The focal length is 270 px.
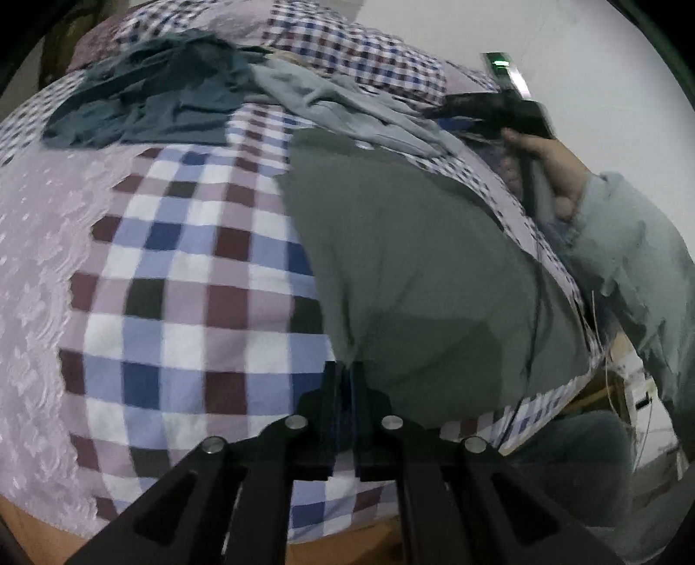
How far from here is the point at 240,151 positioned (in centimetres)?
22.3

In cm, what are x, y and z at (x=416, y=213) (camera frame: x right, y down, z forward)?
(7.3, -8.6, 24.4)

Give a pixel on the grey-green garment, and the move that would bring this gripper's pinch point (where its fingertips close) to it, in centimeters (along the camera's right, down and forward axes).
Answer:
[417,270], offset (6.1, -6.0, 7.6)

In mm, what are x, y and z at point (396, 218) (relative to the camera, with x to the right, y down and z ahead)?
(49, -74, 228)

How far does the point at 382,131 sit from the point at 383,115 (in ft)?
0.216

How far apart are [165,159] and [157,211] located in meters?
0.070

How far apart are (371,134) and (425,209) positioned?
0.239 m

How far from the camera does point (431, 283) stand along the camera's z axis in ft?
0.674

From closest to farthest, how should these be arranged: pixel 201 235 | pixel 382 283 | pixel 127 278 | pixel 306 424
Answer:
pixel 306 424 < pixel 127 278 < pixel 201 235 < pixel 382 283

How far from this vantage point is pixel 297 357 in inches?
6.04

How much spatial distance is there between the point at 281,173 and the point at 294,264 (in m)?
0.105

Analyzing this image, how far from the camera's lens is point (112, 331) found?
0.106m

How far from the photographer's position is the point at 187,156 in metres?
0.185

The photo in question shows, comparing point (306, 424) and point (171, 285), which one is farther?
point (171, 285)

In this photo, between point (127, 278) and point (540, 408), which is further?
point (540, 408)

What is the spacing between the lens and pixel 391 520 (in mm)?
178

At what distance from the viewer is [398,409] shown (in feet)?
0.531

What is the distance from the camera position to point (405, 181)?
268 mm
